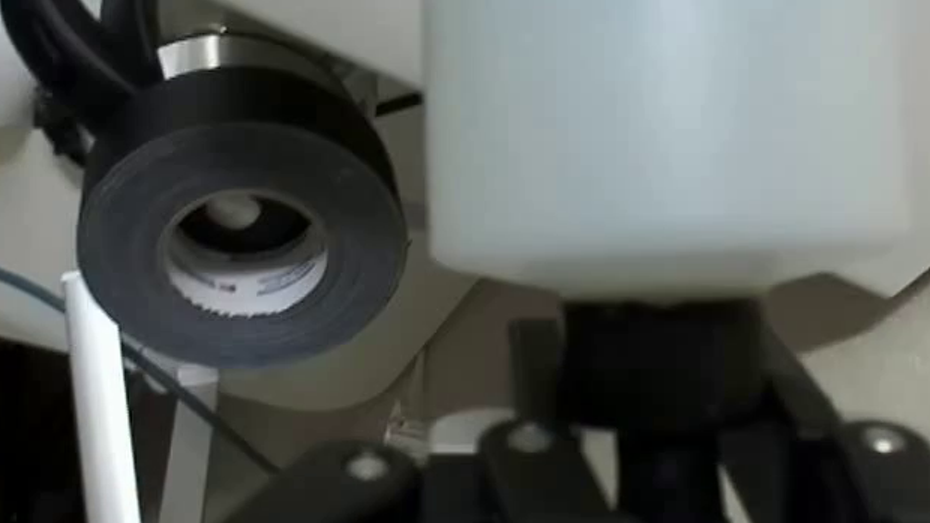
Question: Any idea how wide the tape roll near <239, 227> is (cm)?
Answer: 14.5 centimetres

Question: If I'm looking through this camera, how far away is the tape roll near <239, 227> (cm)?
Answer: 54.0 centimetres

